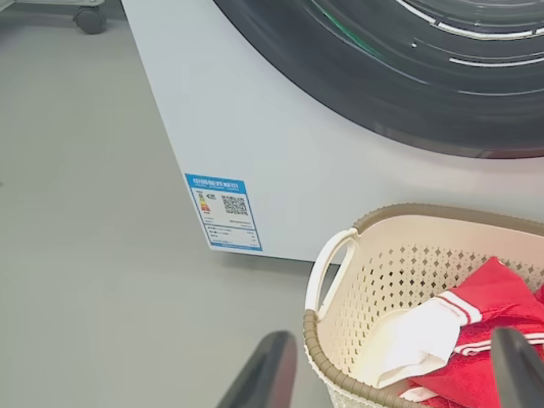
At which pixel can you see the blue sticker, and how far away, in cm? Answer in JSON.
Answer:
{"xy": [226, 212], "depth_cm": 56.1}

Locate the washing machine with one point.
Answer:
(262, 134)

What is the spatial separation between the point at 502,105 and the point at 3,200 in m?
0.573

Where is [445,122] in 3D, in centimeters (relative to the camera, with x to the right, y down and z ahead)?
(13.5, -6.5, 38.5)

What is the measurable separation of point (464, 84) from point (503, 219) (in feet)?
0.434

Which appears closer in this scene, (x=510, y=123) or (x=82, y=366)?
(x=510, y=123)

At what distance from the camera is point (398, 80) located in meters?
0.394

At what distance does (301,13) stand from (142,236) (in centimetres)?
33.0

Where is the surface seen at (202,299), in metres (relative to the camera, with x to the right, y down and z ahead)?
(-0.072, 0.102, 0.550)

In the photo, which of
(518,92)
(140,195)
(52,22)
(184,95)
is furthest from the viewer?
(52,22)

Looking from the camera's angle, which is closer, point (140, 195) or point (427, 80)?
point (427, 80)

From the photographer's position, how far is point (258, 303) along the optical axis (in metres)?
0.542

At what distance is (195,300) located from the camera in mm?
550

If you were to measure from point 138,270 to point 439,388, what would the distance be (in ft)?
1.164

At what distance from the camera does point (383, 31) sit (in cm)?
39.1

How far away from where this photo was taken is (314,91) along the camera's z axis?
42.6 centimetres

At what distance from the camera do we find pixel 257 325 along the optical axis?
1.712 feet

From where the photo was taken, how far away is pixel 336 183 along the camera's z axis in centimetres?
48.8

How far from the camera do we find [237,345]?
0.505 metres
